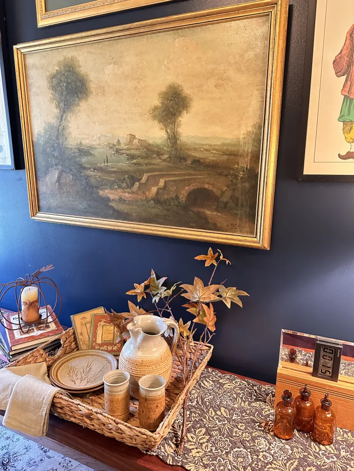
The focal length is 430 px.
<question>Could you estimate how far the spot at [337, 61] is from the camera?</question>
<answer>Measured from the camera, the spot at [337, 61] is 40.5 in away.</answer>
<question>Depth to the ceramic plate located at [82, 370], please.</question>
<answer>The ceramic plate located at [82, 370] appears at a camera distance of 49.6 in.</answer>
<question>Taking depth into account, what's the distance between the amber glass bottle located at [285, 416] and the stoneware pitcher located at [148, 350]?</question>
<answer>The actual distance between the amber glass bottle located at [285, 416] and the stoneware pitcher located at [148, 350] is close to 14.5 in.</answer>
<question>how far past the amber glass bottle located at [285, 416] is the spot at [162, 248], depth-wise</question>
<answer>Along the depth axis, the spot at [162, 248] lies beyond the amber glass bottle located at [285, 416] by 12.2 in.</answer>
<question>What's the camera's distance to the stoneware pitcher?</question>
<answer>The stoneware pitcher has a depth from the camera of 43.0 in.</answer>
<question>Compare the spot at [167, 60] with the ceramic tumbler located at [151, 401]: which one is closer to the camera?</question>
<answer>Between the spot at [167, 60] and the ceramic tumbler located at [151, 401], the one more in the foreground is the ceramic tumbler located at [151, 401].</answer>
<question>I'd like the distance from the camera to the spot at [129, 253].</question>
<answer>The camera depth at the spot at [129, 253] is 55.1 in.</answer>
<question>How far from the ceramic tumbler located at [151, 401] is the ceramic plate located at [82, 370]?</question>
<answer>The estimated distance from the ceramic tumbler located at [151, 401] to the ceramic plate located at [82, 370] is 13.3 in.</answer>
